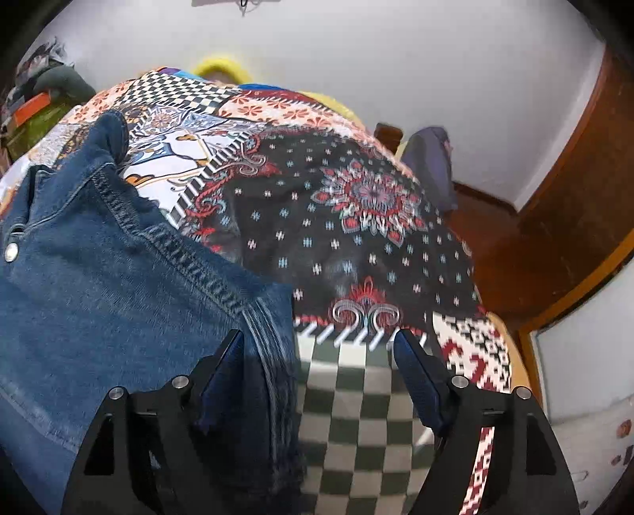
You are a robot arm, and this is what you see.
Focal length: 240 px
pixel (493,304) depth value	92cm.
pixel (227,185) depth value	17cm.
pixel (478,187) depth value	139cm.
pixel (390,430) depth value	10cm.
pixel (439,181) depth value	104cm.
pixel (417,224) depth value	20cm.
